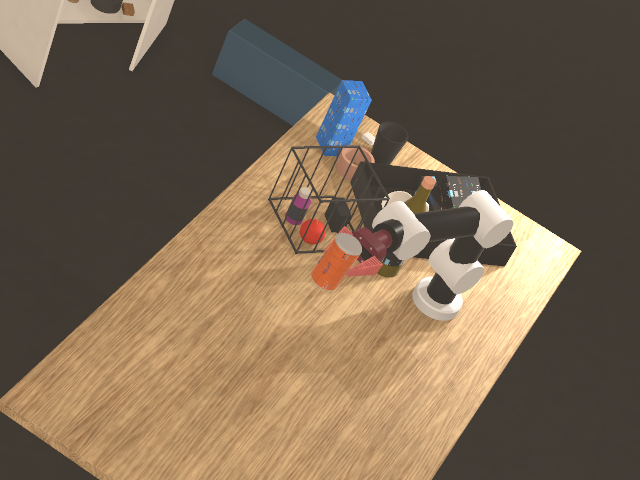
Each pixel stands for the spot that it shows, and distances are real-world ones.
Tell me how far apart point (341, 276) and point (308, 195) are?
1.647ft

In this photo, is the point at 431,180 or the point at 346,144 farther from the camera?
the point at 346,144

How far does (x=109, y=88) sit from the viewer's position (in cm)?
557.9

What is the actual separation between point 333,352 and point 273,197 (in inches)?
19.86

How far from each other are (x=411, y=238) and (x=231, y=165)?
79.65 inches

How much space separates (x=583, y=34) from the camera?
22.957 ft

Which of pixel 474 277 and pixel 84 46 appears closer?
pixel 474 277

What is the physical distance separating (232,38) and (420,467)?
2.602m

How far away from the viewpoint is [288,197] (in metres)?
3.984

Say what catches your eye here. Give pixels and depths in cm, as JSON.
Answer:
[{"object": "can", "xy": [336, 261], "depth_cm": 338.2}]

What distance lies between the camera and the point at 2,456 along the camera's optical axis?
429.2 centimetres

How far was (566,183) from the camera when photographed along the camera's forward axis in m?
6.134

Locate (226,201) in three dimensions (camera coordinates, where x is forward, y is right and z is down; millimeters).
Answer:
(3902, -232, -95)

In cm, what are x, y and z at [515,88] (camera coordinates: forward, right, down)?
(649.2, 80.7, -62.5)

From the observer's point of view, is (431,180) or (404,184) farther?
(404,184)

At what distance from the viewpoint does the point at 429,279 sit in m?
3.902

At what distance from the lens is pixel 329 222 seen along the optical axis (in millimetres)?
3967

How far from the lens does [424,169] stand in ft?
13.614
